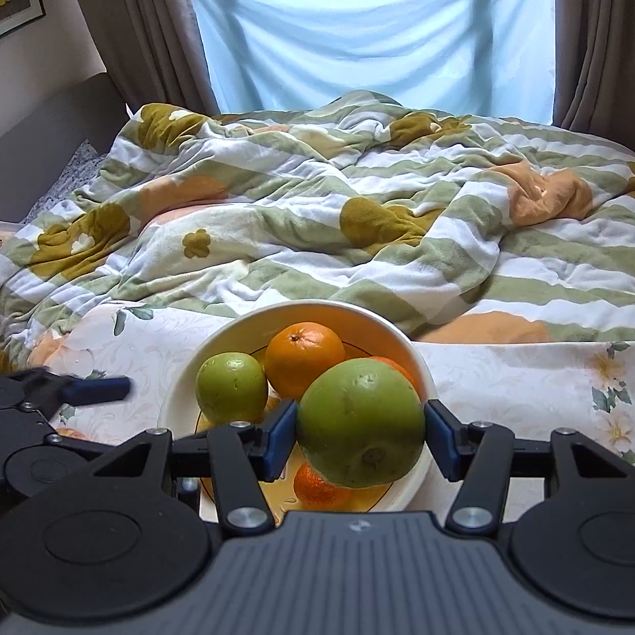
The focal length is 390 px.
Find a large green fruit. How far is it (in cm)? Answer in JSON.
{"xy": [359, 425], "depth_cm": 11.9}
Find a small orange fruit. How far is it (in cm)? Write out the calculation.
Pixel: (302, 351)
Endpoints: (270, 382), (330, 329)
Size in the image = √((330 − 270)² + (382 − 329)²) = 80 px
True size ≈ 5.6 cm
Depth = focal length × true size ÷ size in the image = 390 × 5.6 ÷ 80 = 27.3 cm
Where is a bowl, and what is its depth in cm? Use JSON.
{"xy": [366, 332], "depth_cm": 28.9}
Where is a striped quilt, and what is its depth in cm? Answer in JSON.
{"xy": [465, 228], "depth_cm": 59.5}
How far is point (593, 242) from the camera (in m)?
0.62
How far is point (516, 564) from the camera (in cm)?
4.5
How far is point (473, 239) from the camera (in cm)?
59.0
